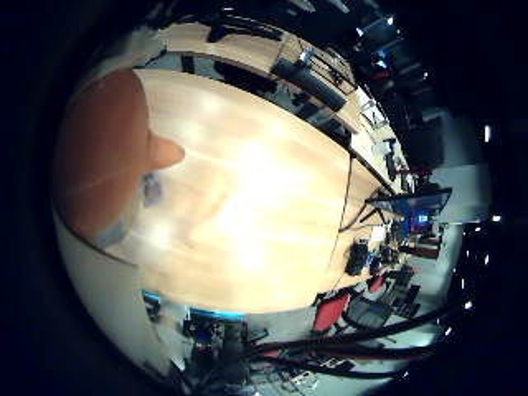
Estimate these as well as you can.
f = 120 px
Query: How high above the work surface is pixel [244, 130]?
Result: About 0.0 cm
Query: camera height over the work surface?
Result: About 35.0 cm
